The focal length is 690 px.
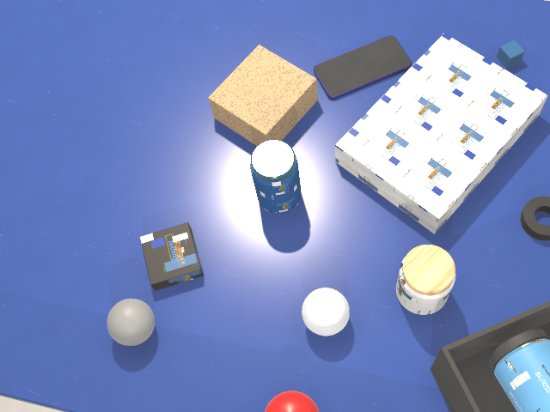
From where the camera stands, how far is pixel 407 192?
1.008 meters

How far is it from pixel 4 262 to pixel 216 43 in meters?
0.516

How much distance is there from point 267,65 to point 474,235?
423 millimetres

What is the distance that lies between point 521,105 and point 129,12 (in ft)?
2.339

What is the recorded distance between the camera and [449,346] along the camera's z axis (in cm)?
84.2

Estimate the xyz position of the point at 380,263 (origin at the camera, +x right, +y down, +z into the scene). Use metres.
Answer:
(0.156, 0.085, 1.023)

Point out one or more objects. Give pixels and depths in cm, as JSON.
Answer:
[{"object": "ball", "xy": [131, 322], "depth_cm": 95.0}]

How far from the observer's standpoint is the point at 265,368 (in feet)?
3.183

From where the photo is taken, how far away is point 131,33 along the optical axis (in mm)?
1255

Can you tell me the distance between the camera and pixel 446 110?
1.062 m

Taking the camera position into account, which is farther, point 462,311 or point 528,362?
point 462,311

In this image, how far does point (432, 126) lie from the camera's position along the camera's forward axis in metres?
1.052

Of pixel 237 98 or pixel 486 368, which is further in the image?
pixel 237 98

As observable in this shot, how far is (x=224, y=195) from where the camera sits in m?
1.095

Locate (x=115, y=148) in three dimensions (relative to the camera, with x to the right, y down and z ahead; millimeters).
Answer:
(-266, -97, 1151)

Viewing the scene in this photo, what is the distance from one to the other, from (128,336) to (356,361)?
1.042 ft

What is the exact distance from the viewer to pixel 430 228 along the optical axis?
102.9cm

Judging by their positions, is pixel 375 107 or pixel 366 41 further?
pixel 366 41
